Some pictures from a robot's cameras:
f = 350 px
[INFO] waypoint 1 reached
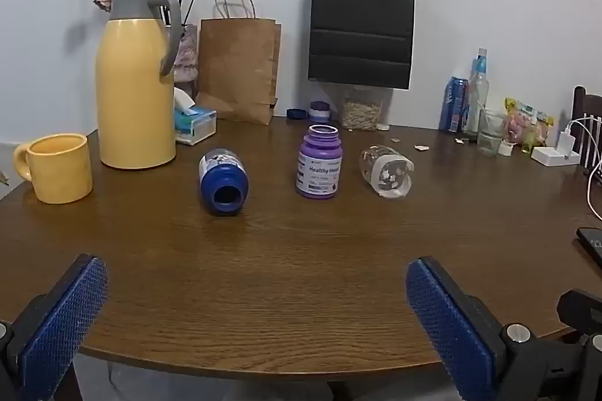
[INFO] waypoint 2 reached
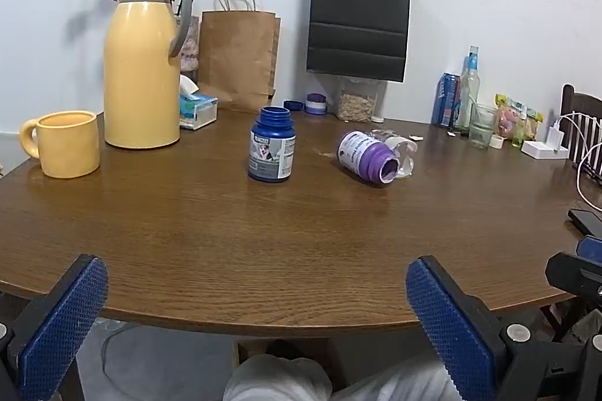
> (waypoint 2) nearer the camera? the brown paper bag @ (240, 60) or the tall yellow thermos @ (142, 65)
The tall yellow thermos.
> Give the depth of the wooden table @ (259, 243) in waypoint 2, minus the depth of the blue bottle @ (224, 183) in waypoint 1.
-80 millimetres.
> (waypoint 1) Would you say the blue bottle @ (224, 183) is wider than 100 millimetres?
No.
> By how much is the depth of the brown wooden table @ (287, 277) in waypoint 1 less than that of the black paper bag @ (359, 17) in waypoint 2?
445 millimetres.
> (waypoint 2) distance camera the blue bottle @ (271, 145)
About 474 millimetres.
